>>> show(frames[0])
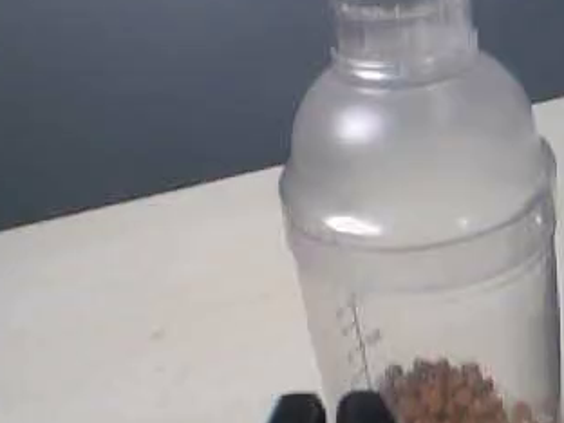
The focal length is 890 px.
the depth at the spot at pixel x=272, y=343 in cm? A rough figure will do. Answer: 50
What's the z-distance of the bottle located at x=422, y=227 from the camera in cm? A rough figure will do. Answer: 25
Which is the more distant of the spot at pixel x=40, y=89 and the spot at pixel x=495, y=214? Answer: spot at pixel x=40, y=89
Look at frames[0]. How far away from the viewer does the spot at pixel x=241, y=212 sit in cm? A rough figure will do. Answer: 66
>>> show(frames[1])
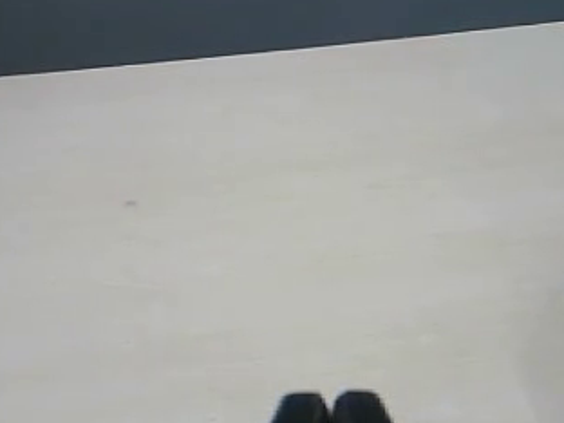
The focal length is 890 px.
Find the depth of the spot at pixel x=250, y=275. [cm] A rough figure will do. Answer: 45
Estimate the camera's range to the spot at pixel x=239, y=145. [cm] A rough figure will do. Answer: 56
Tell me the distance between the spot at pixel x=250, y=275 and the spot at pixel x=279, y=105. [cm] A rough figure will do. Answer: 19
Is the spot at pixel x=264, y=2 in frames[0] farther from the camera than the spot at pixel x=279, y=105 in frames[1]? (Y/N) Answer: Y
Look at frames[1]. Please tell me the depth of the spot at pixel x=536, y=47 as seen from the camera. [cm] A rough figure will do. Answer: 67
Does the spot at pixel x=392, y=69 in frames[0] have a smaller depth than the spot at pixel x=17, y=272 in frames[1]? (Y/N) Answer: Y
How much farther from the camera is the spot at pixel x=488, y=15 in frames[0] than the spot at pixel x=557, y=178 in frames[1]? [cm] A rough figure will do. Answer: 49
